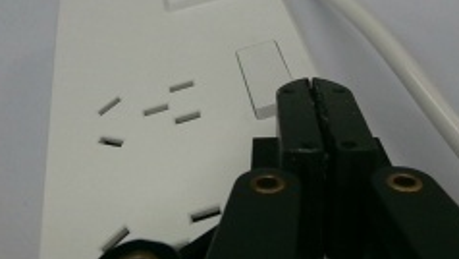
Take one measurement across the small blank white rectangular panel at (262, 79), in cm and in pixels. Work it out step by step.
Physical size ≈ 1.4 cm
Edge pixels: (245, 86), (289, 71)
Apparent size = √((289 − 245)² + (86 − 71)²) = 46 px
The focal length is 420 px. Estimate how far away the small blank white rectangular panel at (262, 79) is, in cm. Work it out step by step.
Depth = focal length × physical size / apparent size = 420 × 1.4 / 46 = 12.8 cm
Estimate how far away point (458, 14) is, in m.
0.171
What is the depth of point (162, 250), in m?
0.062
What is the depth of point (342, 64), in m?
0.162
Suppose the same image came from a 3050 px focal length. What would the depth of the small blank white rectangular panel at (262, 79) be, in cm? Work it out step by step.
Depth = focal length × physical size / apparent size = 3050 × 1.4 / 46 = 92.8 cm
